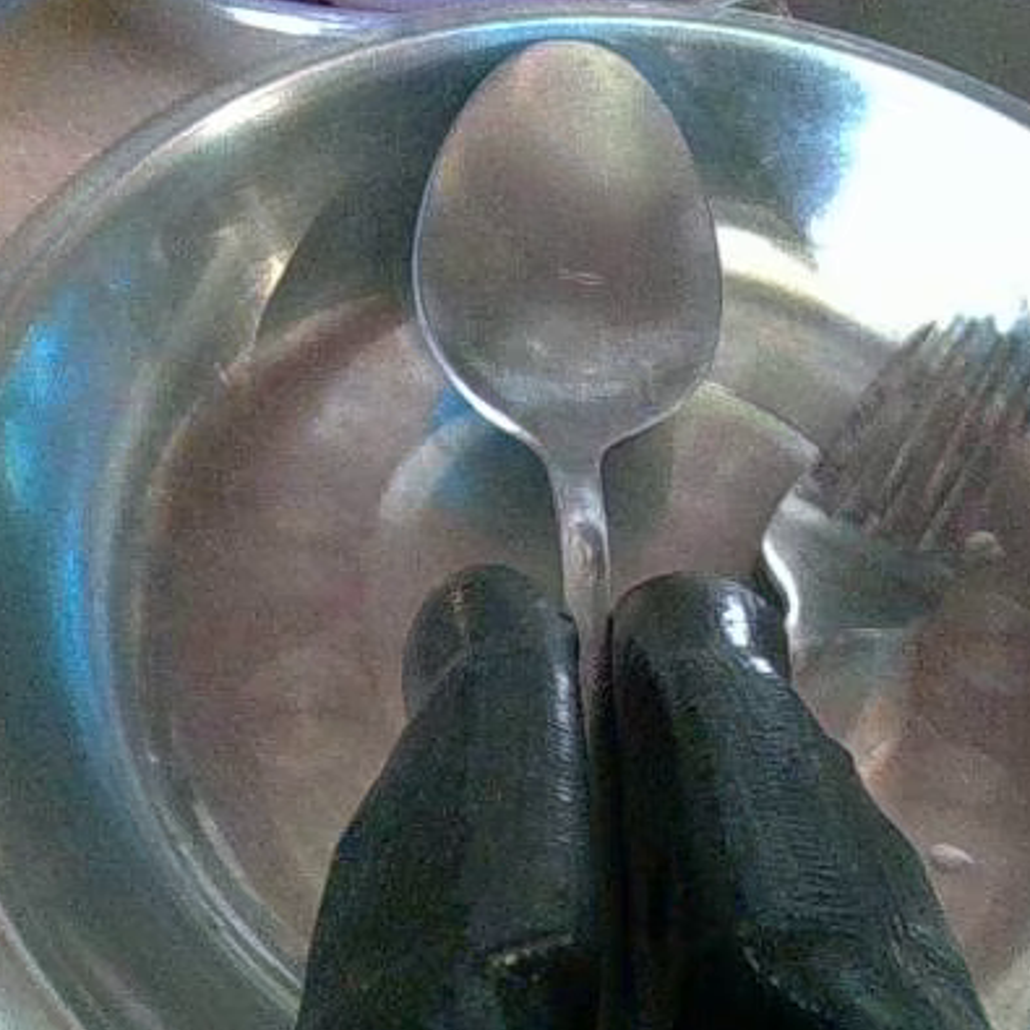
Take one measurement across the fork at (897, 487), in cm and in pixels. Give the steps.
Actual size ≈ 2.1 cm
Opposite edges: (831, 444), (955, 525)
Size in the image = √((955 − 831)² + (525 − 444)²) = 148 px
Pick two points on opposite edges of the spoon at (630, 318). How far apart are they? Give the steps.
Actual size ≈ 3.8 cm
Opposite edges: (467, 401), (721, 273)
Size in the image = √((721 − 467)² + (401 − 273)²) = 284 px
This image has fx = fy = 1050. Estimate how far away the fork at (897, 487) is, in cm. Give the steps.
Depth = focal length × actual size / size in the image = 1050 × 2.1 / 148 = 14.9 cm
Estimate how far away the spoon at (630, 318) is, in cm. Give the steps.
Depth = focal length × actual size / size in the image = 1050 × 3.8 / 284 = 14.0 cm
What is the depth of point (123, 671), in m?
0.128
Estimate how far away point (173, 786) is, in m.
0.122
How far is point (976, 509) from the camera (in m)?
0.148
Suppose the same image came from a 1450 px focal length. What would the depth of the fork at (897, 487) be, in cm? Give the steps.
Depth = focal length × actual size / size in the image = 1450 × 2.1 / 148 = 20.6 cm
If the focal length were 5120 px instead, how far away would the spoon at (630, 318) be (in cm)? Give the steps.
Depth = focal length × actual size / size in the image = 5120 × 3.8 / 284 = 68.5 cm
